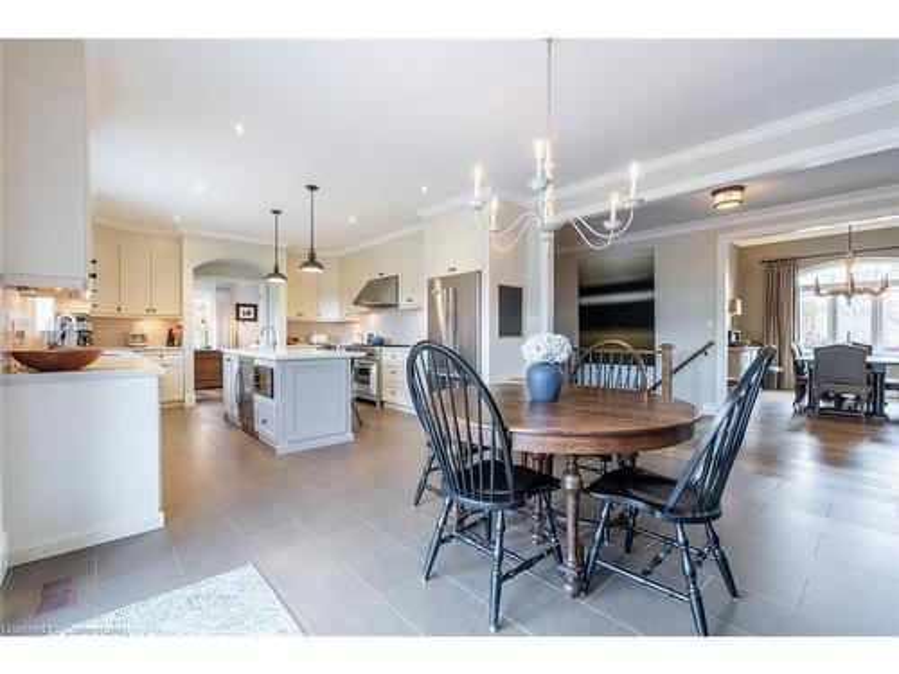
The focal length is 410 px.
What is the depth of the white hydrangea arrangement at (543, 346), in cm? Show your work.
Opposite edges: (520, 349), (572, 347)
Real span ~ 24.9 cm
Span in the image = sqrt((572 - 520)**2 + (349 - 347)**2) = 52 px
Distance = focal length * real span / span in the image = 410 * 24.9 / 52 = 196.3 cm
